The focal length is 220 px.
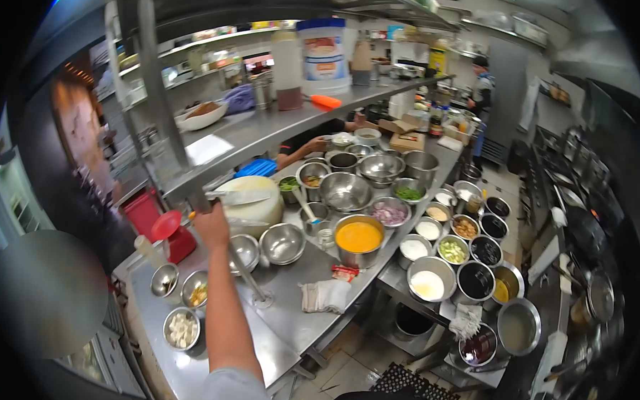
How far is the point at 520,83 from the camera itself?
1.737 m

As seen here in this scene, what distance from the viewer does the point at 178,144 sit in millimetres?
322

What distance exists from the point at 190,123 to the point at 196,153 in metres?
0.172

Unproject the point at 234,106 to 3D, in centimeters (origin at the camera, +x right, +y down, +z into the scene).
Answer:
(-25.4, -27.7, 57.7)

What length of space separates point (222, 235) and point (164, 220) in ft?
1.831

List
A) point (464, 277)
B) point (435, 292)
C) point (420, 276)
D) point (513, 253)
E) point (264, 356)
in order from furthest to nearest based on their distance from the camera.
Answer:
1. point (513, 253)
2. point (420, 276)
3. point (435, 292)
4. point (464, 277)
5. point (264, 356)

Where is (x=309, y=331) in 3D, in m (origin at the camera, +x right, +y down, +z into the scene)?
(-0.035, 0.393, 0.576)

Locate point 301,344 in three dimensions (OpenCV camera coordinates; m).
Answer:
(-0.058, 0.426, 0.545)

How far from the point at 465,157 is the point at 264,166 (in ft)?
6.024

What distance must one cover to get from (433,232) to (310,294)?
52.6 centimetres

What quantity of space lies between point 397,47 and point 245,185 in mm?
1338

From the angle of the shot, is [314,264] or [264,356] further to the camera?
[314,264]

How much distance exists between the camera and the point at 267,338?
56.1 centimetres

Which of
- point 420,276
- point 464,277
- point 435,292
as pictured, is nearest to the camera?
point 464,277

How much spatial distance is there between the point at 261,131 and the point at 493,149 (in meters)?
2.810

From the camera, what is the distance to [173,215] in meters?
0.758

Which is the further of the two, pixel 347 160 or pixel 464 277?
pixel 347 160

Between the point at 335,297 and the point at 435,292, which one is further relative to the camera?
the point at 435,292

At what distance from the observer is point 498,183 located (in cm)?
212.6

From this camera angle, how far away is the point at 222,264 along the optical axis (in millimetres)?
381

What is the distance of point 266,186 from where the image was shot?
962 millimetres

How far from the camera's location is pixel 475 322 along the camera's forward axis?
0.479m

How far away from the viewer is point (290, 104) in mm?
534
